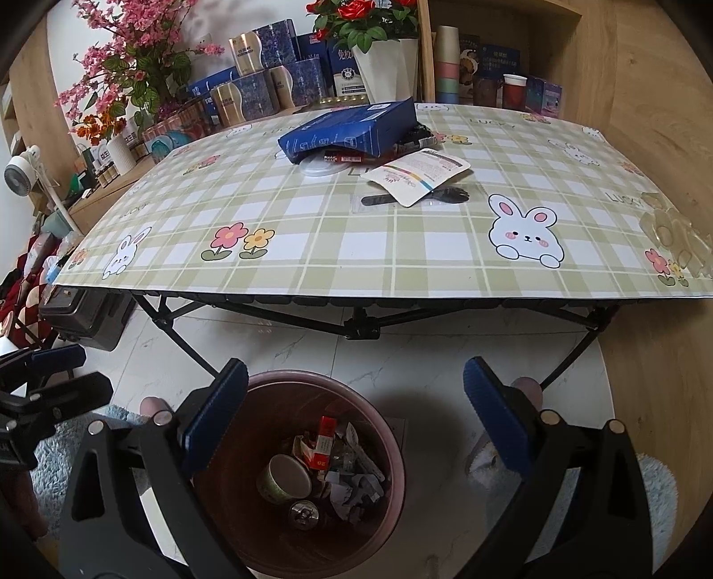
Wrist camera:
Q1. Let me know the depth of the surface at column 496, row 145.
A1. 13.0 inches

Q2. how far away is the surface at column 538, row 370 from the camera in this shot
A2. 22.6 inches

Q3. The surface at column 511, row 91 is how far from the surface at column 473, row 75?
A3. 7.0 inches

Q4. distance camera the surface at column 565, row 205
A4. 8.8 inches

